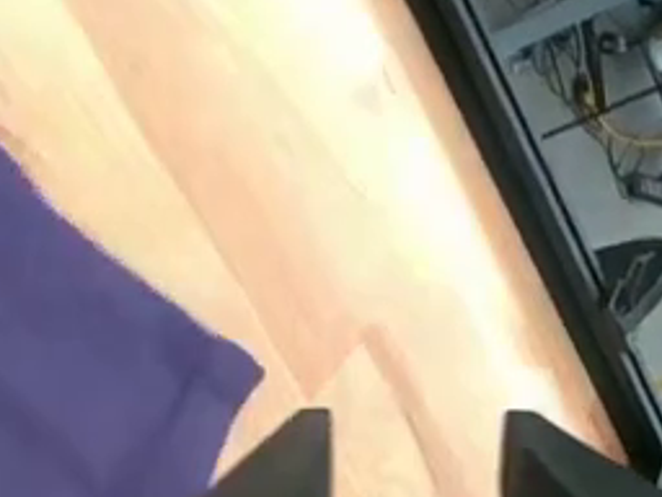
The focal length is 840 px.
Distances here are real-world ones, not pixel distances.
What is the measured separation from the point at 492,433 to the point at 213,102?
0.164 meters

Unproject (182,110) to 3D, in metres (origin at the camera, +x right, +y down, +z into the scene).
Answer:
(-0.044, -0.040, 0.250)

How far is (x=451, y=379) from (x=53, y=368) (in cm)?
15.9

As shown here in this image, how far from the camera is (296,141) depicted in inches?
11.13

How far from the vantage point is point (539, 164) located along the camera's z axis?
368 millimetres

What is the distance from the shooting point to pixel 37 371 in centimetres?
19.5

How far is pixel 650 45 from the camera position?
2.649 m

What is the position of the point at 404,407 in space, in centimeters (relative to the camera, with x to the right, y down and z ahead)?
(2.5, 5.5, 28.7)

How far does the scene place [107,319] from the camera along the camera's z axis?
8.38 inches

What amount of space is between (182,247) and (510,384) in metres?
0.163

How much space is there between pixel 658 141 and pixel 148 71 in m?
2.663

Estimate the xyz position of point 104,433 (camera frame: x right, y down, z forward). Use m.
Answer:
(-0.055, 0.045, 0.204)

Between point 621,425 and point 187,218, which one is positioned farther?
point 621,425

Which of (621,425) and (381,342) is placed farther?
(621,425)

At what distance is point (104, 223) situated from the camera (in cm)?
22.0

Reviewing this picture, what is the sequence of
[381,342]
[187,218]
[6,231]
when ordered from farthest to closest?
1. [381,342]
2. [187,218]
3. [6,231]

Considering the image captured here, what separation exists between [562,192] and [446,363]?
4.41 inches

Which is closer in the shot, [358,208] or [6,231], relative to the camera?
[6,231]

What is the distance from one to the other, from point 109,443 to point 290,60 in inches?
5.80

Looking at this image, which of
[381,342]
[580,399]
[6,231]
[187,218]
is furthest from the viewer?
[580,399]

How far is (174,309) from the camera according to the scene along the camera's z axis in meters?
0.228

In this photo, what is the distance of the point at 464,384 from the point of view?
0.315 metres

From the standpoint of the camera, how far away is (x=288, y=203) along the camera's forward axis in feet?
0.891
